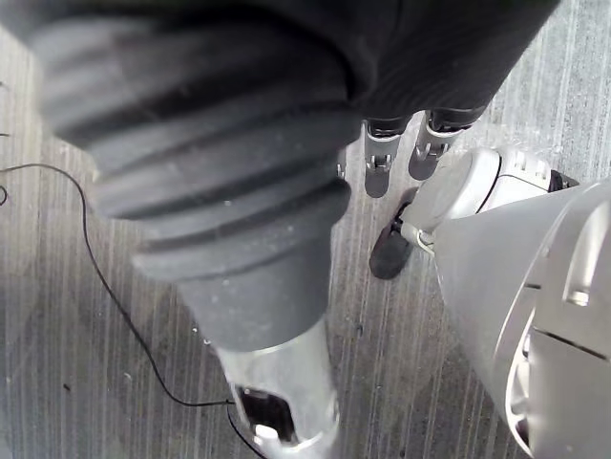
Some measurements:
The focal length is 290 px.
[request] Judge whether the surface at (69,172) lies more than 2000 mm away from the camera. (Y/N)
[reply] N
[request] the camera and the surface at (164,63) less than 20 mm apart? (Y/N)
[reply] N
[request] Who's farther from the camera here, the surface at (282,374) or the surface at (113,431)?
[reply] the surface at (113,431)
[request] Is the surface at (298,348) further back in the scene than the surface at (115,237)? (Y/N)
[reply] N
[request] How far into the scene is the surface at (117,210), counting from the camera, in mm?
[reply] 53 mm
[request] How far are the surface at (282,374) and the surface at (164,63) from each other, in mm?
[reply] 66 mm
